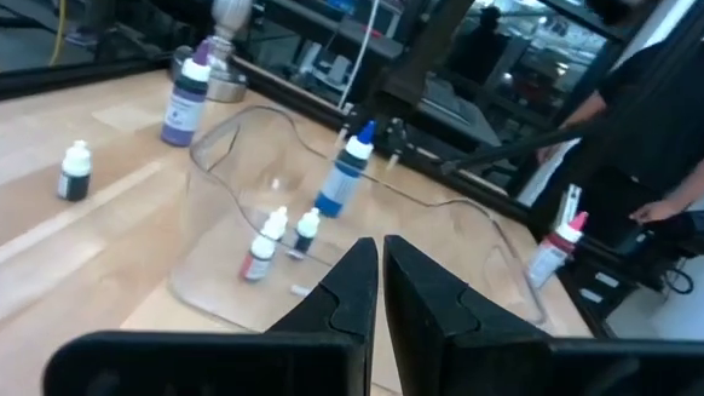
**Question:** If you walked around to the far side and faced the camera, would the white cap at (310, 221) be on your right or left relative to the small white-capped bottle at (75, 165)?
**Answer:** left

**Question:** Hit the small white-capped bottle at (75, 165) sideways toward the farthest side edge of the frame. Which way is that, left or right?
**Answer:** right

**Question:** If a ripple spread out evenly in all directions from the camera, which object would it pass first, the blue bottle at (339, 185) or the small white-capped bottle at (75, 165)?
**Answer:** the small white-capped bottle

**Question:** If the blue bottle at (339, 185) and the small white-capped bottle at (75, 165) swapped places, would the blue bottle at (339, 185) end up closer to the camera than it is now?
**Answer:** yes

